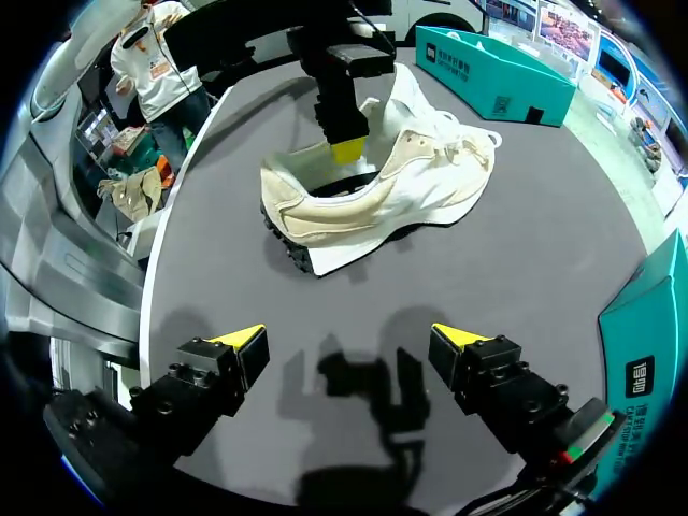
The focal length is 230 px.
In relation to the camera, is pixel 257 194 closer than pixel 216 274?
No

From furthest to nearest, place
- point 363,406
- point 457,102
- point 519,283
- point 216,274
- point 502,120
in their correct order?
point 457,102 → point 502,120 → point 216,274 → point 519,283 → point 363,406

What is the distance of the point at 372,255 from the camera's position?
0.772ft

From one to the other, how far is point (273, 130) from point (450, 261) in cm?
38.4

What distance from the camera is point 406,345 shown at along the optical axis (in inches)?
7.43

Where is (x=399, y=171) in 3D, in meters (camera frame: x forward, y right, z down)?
(0.169, 0.040, -0.060)

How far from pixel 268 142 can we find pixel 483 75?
1.405ft

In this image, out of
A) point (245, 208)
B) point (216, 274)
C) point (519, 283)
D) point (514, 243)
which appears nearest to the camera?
point (519, 283)

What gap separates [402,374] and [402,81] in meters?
0.238

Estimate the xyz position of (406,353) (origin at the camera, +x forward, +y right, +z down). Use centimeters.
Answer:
(18.5, 5.2, 9.5)

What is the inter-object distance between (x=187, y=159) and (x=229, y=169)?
195 millimetres

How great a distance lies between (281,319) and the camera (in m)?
0.214

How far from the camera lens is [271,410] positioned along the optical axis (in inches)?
6.69

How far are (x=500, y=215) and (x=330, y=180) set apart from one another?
21.1cm

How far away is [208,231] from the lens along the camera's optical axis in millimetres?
284

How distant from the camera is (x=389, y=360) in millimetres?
184

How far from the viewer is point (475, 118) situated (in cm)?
34.2

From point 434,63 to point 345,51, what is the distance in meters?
0.574

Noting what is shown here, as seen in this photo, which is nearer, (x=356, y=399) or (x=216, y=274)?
(x=356, y=399)

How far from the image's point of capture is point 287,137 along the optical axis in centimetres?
36.2

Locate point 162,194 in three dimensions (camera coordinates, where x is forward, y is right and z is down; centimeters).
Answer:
(138.1, -153.8, -44.2)

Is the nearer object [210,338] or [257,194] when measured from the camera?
[210,338]

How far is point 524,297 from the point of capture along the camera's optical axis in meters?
0.188
